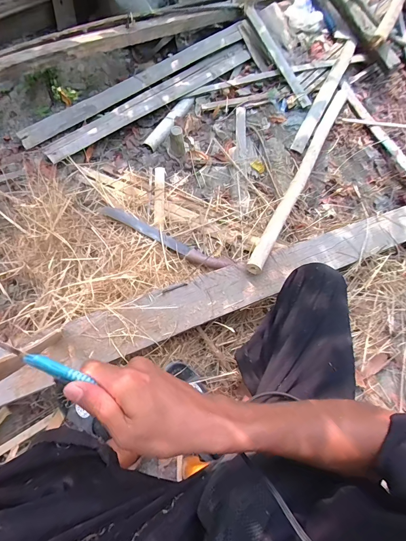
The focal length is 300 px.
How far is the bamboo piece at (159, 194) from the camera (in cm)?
88.8
